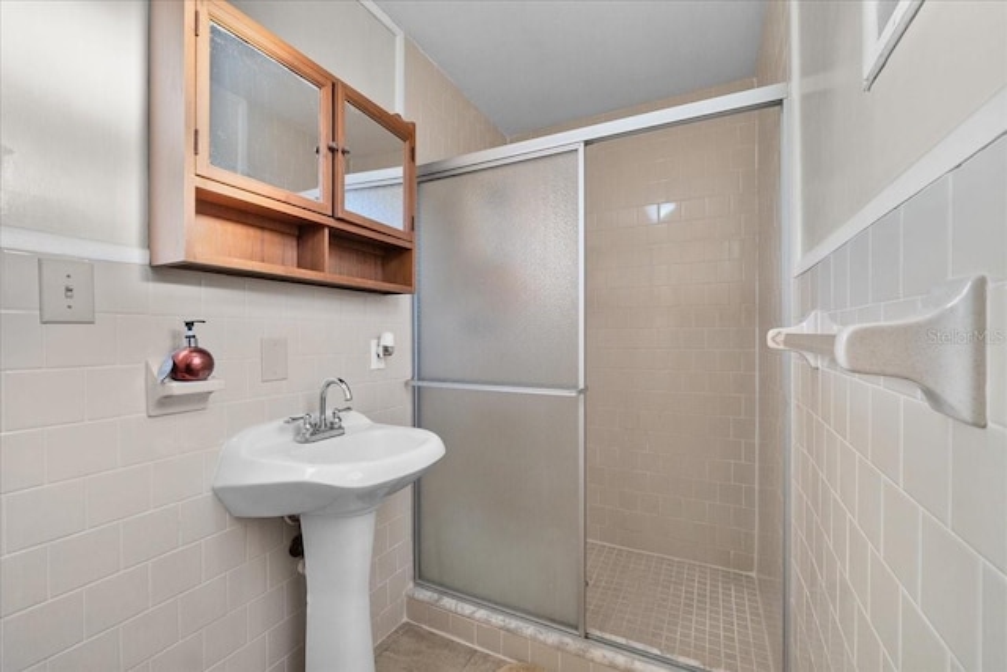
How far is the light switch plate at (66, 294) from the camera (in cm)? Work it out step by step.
Edge pixels: (67, 258), (67, 324)
Actual size ≈ 13.8 cm
Size in the image = 324 - 258 = 66 px
Focal length ≈ 430 px
Distance from the camera = focal length · actual size / size in the image = 430 · 13.8 / 66 = 89.9 cm
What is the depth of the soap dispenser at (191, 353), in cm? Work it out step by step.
Edge pixels: (193, 319), (193, 381)
Actual size ≈ 14.9 cm
Size in the image = 381 - 319 = 62 px
Distance from the camera = focal length · actual size / size in the image = 430 · 14.9 / 62 = 103.3 cm
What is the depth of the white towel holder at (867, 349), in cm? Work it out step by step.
Edge pixels: (765, 343), (987, 343)
Actual size ≈ 18.9 cm
Size in the image = 987 - 765 = 222 px
Distance from the camera = focal length · actual size / size in the image = 430 · 18.9 / 222 = 36.6 cm
